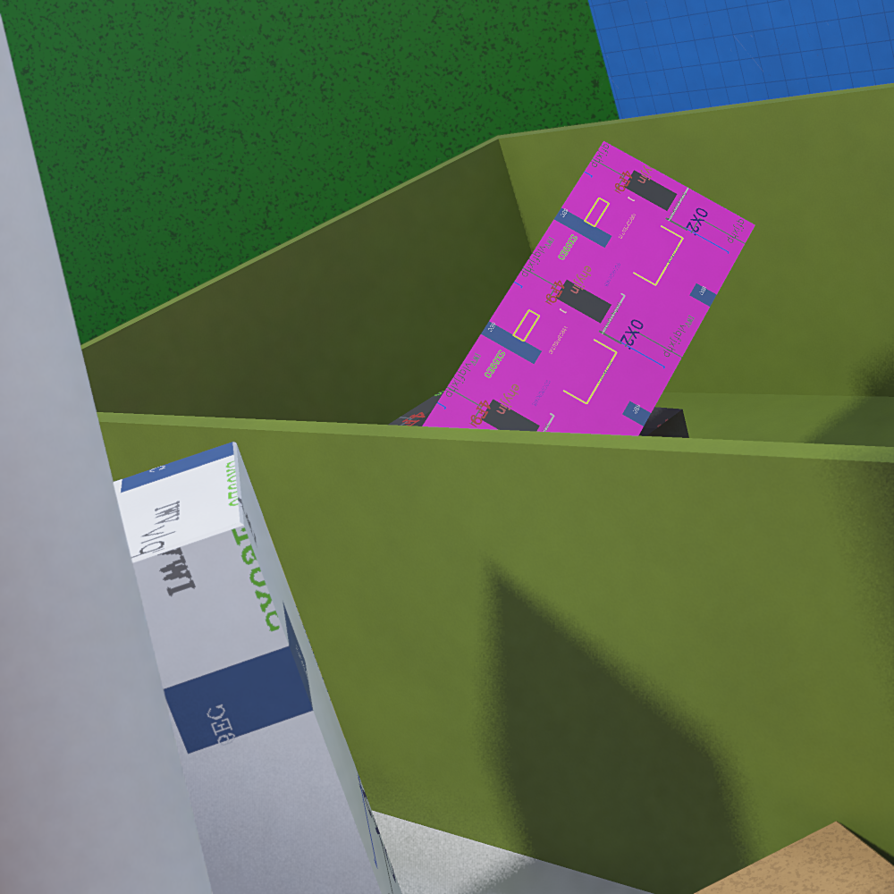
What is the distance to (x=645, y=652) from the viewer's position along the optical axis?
0.512m

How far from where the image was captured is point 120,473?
26.94 inches

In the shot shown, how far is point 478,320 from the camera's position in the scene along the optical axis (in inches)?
39.35

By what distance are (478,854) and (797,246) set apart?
417 millimetres

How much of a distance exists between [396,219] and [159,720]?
67.1 cm

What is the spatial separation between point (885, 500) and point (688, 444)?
2.50 inches

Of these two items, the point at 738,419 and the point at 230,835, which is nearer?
the point at 230,835

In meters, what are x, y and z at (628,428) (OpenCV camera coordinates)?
(0.071, -0.007, 0.653)

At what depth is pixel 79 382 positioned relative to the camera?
29.2cm

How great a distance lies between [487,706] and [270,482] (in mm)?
115

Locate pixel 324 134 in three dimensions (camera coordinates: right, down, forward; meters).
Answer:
(-0.301, -0.770, 4.105)

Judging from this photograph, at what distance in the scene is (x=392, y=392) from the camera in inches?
37.54

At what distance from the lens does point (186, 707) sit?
0.440 meters

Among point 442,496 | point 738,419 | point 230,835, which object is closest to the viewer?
point 230,835

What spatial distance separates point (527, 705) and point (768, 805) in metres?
0.095

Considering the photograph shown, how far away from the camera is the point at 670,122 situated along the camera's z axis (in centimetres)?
91.2

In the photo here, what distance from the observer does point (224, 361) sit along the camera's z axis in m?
0.870

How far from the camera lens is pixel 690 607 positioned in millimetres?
489

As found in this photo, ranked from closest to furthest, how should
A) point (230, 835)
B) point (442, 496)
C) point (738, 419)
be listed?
point (230, 835)
point (442, 496)
point (738, 419)

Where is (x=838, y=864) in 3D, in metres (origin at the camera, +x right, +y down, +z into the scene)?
(0.110, 0.117, 0.467)

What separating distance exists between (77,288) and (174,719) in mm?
4130

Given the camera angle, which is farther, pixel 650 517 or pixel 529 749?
pixel 529 749

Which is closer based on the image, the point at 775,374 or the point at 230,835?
the point at 230,835
